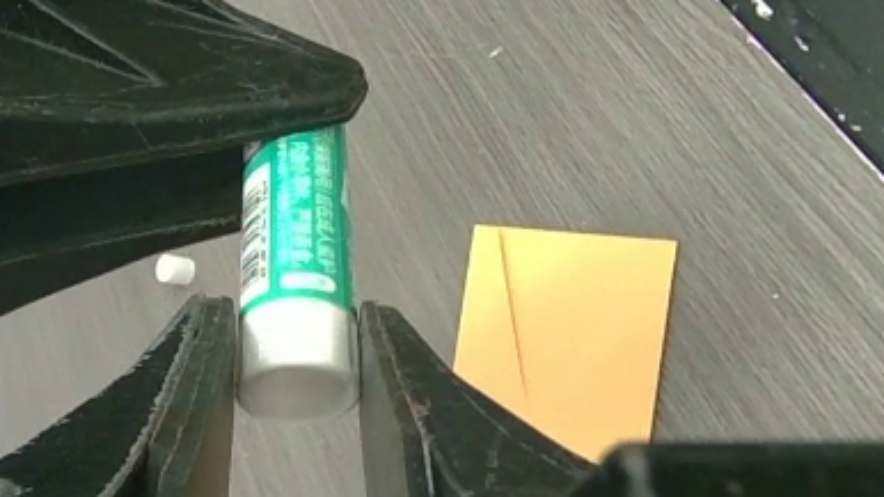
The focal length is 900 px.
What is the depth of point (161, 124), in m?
0.150
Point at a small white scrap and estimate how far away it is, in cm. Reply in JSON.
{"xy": [172, 273], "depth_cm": 64.5}
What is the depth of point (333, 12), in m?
0.586
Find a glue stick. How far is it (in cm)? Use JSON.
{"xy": [301, 372], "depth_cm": 13.3}
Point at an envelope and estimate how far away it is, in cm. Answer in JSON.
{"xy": [566, 310], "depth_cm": 41.8}
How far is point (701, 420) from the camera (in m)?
0.365
